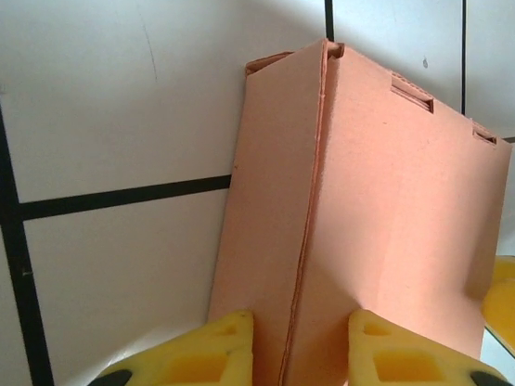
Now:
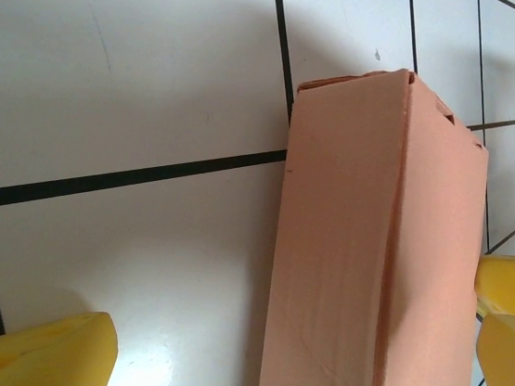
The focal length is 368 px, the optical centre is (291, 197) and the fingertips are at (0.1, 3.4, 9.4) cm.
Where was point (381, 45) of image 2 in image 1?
[430, 52]
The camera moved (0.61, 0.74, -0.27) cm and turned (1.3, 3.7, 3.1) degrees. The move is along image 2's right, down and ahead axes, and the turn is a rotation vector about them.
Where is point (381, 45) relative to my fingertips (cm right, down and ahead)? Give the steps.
In image 1: (430, 52)
Lens distortion: small
Without the rotation = (430, 52) rotated by (-1.3, -3.7, -3.1) degrees = (395, 58)
Shift in x = 395 - 381 = 14 px
Pixels from centre = 395 - 291 = 104 px
Depth = (focal length * move right - pixels from centre * move ahead) / shift = (368 * 0.61 - 104 * (-0.27)) / 14 = (224.48 - (-28.08)) / 14 = 252.56 / 14 = 18.0 cm
Right of the camera = (x - centre x) * depth / focal length = (381 - 291) * 18.0 / 368 = 4.4 cm
Down from the camera = (y - centre y) * depth / focal length = (45 - 197) * 18.0 / 368 = -7.4 cm
Offset = (right, down, depth) - fingertips = (4.4, -7.4, 18.0) - (0.1, 3.4, 9.4) = (4.3, -10.8, 8.6) cm
Between the fingers? no
